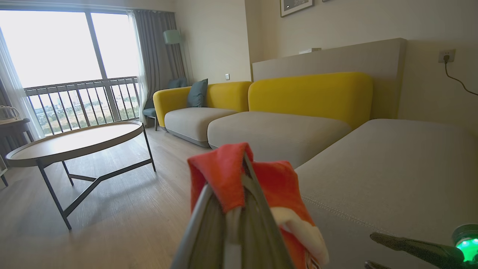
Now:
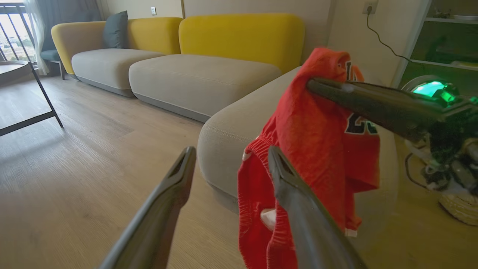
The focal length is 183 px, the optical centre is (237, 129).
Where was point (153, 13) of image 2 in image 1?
[227, 78]
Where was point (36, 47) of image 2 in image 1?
[140, 106]
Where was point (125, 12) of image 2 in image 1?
[206, 79]
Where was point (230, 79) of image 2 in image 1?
[298, 136]
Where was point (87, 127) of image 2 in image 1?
[173, 172]
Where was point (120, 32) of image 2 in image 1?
[201, 95]
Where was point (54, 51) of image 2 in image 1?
[153, 110]
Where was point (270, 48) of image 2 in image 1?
[336, 104]
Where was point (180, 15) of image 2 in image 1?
[249, 79]
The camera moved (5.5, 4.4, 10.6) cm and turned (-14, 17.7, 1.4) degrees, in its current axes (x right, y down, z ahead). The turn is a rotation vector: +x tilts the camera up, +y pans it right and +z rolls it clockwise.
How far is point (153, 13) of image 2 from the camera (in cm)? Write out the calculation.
Match in image 1: (227, 78)
Lens distortion: small
With the camera's turn undone = (227, 78) rotated by (14, -17.7, -1.4) degrees = (160, 20)
Parallax in x = 160 - 153 = 7 px, too small to triangulate
Depth by eye: about 214.8 cm
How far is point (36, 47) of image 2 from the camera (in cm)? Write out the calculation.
Match in image 1: (140, 106)
Lens distortion: too large to triangulate
Depth by eye: about 228.3 cm
